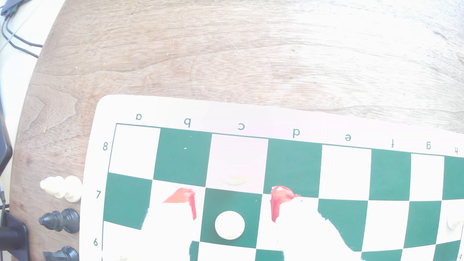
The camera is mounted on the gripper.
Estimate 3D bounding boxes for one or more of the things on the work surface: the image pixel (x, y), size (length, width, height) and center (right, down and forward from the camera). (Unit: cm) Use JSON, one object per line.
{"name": "black chess piece", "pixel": [68, 220], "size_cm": [1.9, 1.3, 4.2], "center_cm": [-12.6, 6.6, 17.2]}

